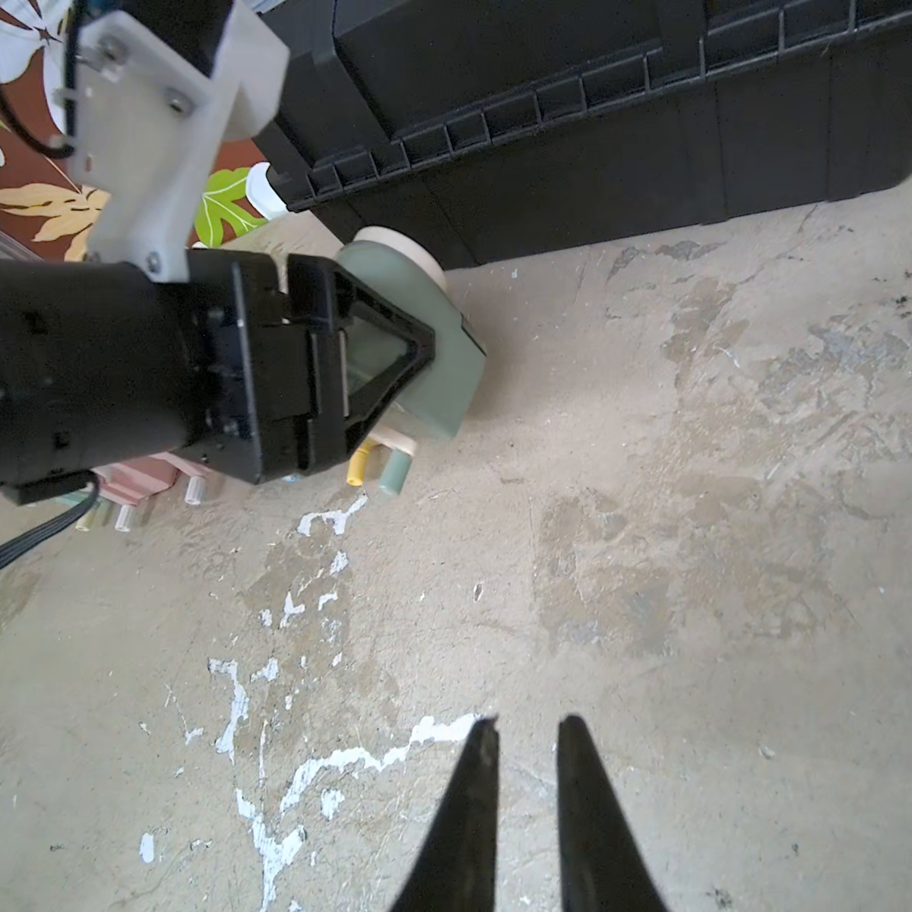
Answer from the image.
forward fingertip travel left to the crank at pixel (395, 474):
19 centimeters
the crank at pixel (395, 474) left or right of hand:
left
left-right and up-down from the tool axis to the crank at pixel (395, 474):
7 centimeters left, 5 centimeters down
